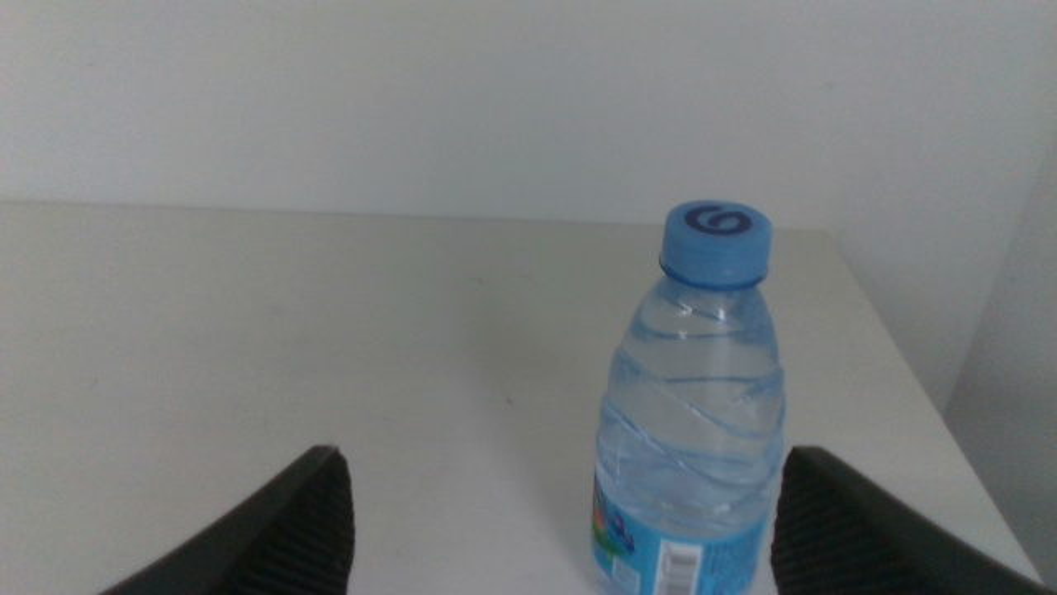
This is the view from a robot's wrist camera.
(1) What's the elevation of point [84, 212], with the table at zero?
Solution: It's 0.0 cm up.
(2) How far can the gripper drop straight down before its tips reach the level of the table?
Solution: The tips are 16.9 cm up.
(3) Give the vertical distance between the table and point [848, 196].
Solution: Its height is 2.4 cm.
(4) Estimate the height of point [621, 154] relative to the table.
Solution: Its height is 4.8 cm.
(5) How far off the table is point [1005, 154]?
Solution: Its height is 6.2 cm.
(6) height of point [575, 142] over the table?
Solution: Its height is 5.6 cm.
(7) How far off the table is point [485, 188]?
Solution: Its height is 1.7 cm.
